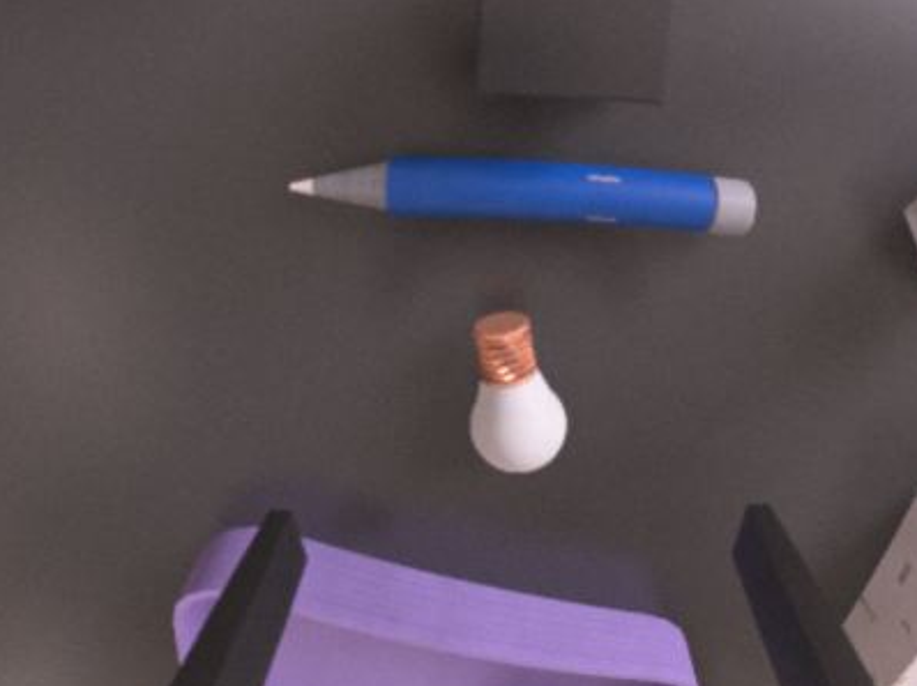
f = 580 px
Operator: For this image, determine the depth of the bulb @ (512, 399). A rough figure will do. Say it as you would aloud.
Robot: fourteen centimetres
Operator: For this image, determine the depth of the marker @ (542, 192). A rough figure will do. Say it as you would aloud.
Robot: twelve centimetres
Operator: For this image, determine the depth of the spot at (137, 574). A rough figure will do. Say it as you would aloud.
Robot: twenty centimetres
Operator: For this image, determine the depth of the spot at (116, 28). A rough figure will do. Say it as you would aloud.
Robot: eleven centimetres
Operator: For this image, determine the depth of the spot at (28, 183). A rough figure will do. Say it as you would aloud.
Robot: thirteen centimetres
Operator: how far is the marker @ (542, 192) off the gripper line vertically in the hand cam
A rough figure will do. Say it as you would aloud.
Robot: up: six centimetres
Operator: how far left or right do the fingers have to go to be in line with the spot at (116, 28)
A rough figure will do. Say it as you would aloud.
Robot: left: ten centimetres
